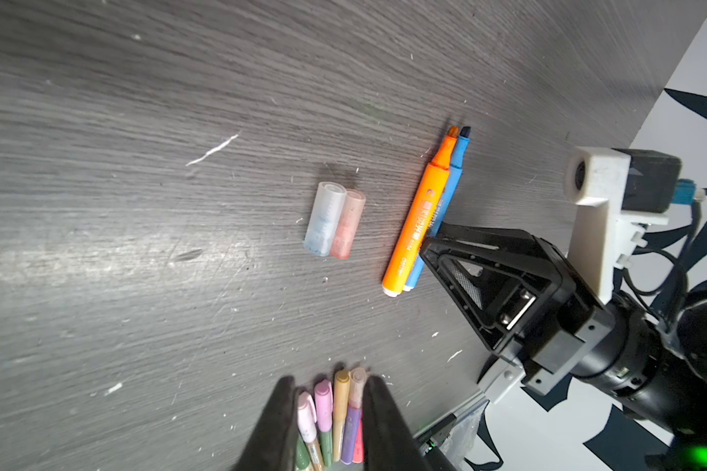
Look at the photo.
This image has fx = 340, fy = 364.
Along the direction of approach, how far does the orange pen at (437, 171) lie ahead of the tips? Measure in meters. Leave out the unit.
0.147

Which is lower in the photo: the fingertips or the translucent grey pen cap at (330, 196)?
the fingertips

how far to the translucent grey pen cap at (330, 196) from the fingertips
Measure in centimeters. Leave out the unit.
9.6

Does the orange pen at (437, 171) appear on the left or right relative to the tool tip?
right

